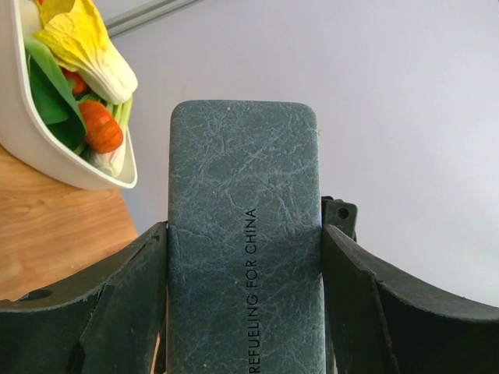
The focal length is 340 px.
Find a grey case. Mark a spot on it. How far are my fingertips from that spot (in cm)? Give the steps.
Where the fingertips would meet: at (245, 229), depth: about 14.9 cm
Grey case: at (245, 315), depth: about 13.0 cm
Forward = object depth - fingertip depth = 13.0 - 14.9 = -1.9 cm
Right of the fingertips: about 0.0 cm
Down from the fingertips: about 3.1 cm
Distance = sqrt(forward^2 + right^2 + down^2) = sqrt((-1.9)^2 + 0.0^2 + 3.1^2) = 3.6 cm
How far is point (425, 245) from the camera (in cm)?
77.5
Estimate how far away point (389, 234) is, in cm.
77.7
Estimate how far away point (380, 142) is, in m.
0.763
